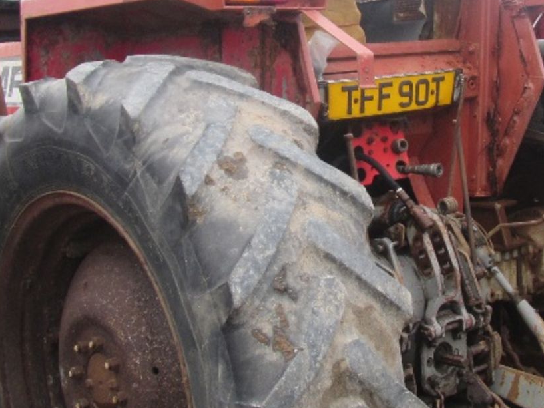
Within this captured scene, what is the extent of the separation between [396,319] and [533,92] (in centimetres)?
122

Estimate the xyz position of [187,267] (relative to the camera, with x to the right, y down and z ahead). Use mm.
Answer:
(-156, 116, 1815)

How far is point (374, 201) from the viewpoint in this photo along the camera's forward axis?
2.96 metres

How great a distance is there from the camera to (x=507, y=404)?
268cm

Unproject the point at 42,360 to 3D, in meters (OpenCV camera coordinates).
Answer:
(-0.62, 0.42, 2.71)

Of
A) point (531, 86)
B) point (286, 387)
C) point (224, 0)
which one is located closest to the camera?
point (286, 387)

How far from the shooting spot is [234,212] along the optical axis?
1.78 meters

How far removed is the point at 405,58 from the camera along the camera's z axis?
278 cm

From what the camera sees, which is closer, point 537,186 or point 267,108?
point 267,108

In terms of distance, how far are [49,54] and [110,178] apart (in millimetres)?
1106

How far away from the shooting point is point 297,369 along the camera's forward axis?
171cm

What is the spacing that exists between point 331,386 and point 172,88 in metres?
0.69

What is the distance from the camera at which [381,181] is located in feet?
9.71

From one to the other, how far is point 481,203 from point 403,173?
0.38 meters

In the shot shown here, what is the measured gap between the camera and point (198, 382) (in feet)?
6.01

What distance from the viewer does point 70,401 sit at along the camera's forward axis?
2607mm

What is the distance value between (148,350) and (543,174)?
5.00 feet

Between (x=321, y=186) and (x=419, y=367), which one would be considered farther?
(x=419, y=367)

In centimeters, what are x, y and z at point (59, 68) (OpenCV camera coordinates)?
(-65, -42, 297)

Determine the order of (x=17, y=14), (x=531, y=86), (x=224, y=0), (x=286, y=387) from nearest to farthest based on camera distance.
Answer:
(x=286, y=387) → (x=224, y=0) → (x=531, y=86) → (x=17, y=14)

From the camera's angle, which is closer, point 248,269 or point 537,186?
point 248,269

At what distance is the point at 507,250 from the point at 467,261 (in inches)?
21.5

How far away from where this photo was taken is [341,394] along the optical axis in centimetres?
176
